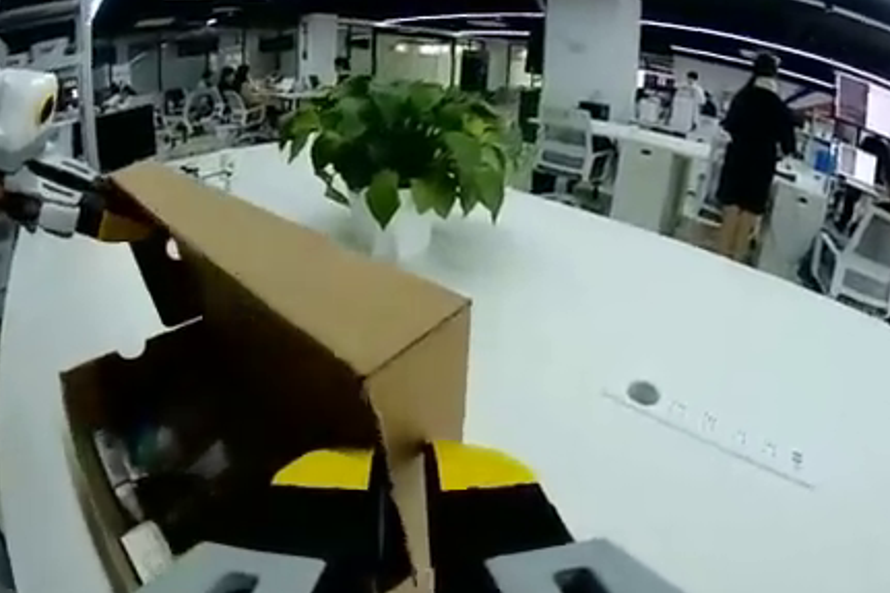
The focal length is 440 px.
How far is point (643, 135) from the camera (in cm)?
278.7
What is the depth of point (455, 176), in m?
0.637
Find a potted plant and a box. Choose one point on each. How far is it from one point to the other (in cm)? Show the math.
Potted plant: at (411, 149), depth ≈ 60.8 cm
Box: at (306, 319), depth ≈ 11.1 cm
Gap across the image ≈ 16.6 cm
Depth gap = 60.8 - 11.1 = 49.7 cm
Straight-line distance = sqrt(gap across the image^2 + depth gap^2) = sqrt(16.6^2 + 49.7^2) = 52.4 cm
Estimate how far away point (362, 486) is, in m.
0.086
